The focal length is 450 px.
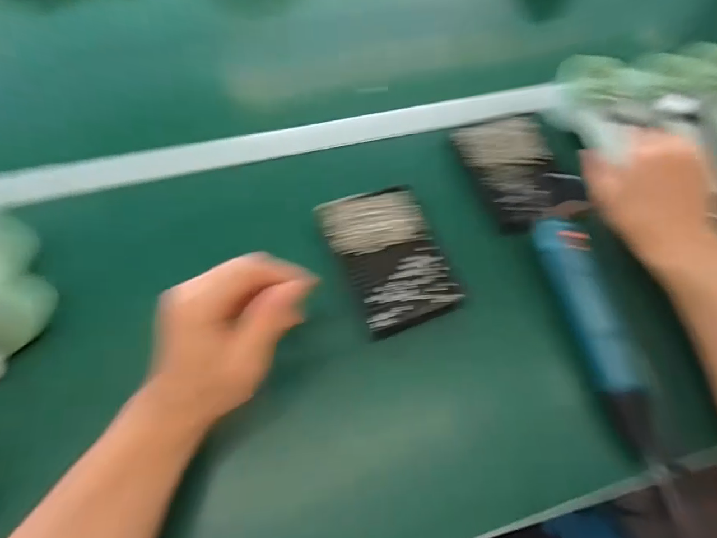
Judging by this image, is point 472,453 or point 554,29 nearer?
point 472,453

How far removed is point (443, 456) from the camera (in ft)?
1.416

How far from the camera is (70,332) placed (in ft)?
1.397

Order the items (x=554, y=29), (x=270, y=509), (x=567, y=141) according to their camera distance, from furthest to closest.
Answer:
(x=554, y=29) > (x=567, y=141) > (x=270, y=509)

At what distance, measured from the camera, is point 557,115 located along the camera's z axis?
0.487 meters

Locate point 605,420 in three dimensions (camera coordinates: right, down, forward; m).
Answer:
(0.209, 0.128, 0.363)

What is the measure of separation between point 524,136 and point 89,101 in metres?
0.909

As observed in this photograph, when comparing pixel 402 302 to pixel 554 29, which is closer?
pixel 402 302

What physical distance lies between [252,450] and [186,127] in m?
0.874

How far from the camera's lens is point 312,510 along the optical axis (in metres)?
0.412

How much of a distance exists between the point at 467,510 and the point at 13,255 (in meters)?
0.437

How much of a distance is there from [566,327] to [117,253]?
422 mm

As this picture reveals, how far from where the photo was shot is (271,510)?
0.400m

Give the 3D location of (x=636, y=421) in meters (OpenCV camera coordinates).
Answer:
(0.224, 0.123, 0.345)

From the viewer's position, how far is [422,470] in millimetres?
432

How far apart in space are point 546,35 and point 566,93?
1106 mm

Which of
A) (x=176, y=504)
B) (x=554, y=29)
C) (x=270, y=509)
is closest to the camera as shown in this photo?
(x=176, y=504)

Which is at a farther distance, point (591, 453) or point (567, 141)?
point (567, 141)

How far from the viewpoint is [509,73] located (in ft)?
3.660

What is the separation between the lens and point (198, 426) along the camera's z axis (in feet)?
1.017

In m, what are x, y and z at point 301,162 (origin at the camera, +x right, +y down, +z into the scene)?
(-0.068, -0.133, 0.560)

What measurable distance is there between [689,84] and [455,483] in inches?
19.64

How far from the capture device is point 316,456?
1.400ft
